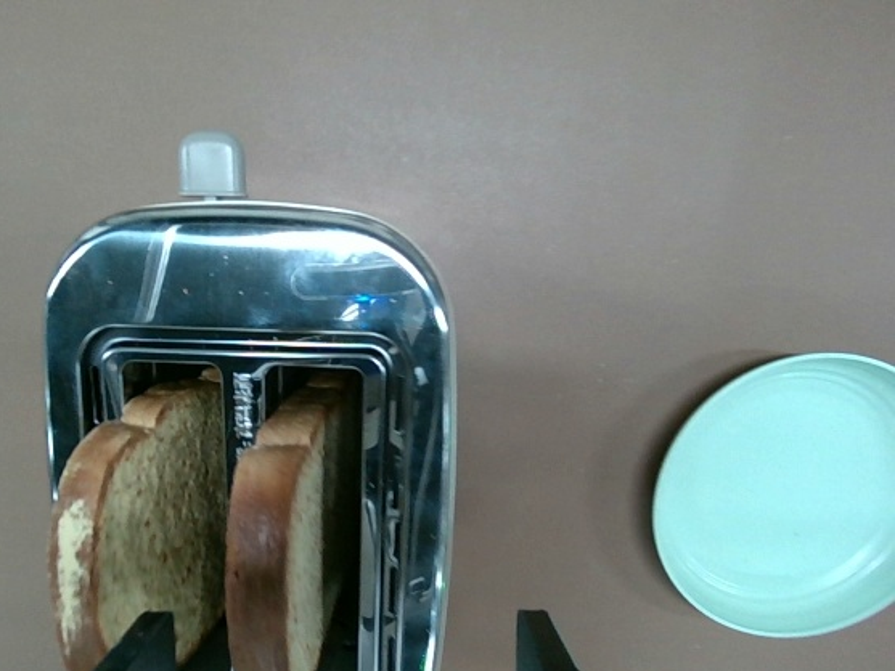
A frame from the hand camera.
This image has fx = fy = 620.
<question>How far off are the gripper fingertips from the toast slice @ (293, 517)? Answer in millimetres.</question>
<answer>about 45mm</answer>
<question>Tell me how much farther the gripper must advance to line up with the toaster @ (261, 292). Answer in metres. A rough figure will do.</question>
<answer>about 0.06m</answer>
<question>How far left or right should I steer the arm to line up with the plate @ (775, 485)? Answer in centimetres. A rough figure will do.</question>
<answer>right: 27cm</answer>
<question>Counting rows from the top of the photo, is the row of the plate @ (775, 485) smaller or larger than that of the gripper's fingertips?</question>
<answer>smaller</answer>
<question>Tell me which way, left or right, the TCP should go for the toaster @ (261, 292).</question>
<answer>left</answer>
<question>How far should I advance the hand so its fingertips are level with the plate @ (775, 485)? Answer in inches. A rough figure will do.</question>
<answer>about 10in</answer>
